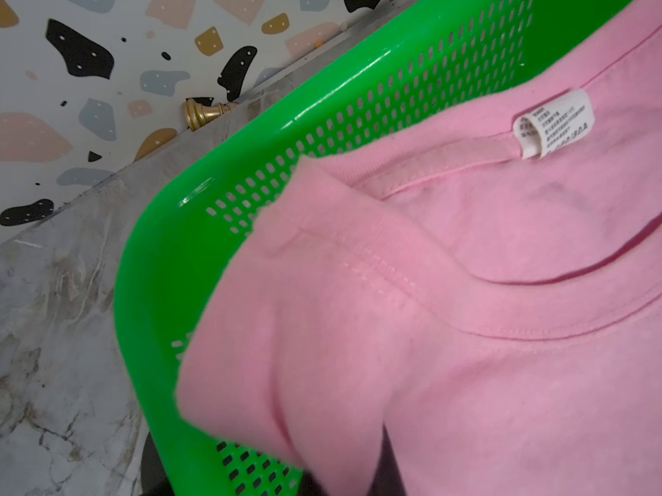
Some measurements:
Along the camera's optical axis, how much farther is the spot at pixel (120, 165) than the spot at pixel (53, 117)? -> 62mm
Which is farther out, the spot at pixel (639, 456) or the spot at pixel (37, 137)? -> The spot at pixel (37, 137)
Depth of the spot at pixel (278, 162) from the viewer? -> 183mm
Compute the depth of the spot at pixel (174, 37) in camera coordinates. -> 263mm
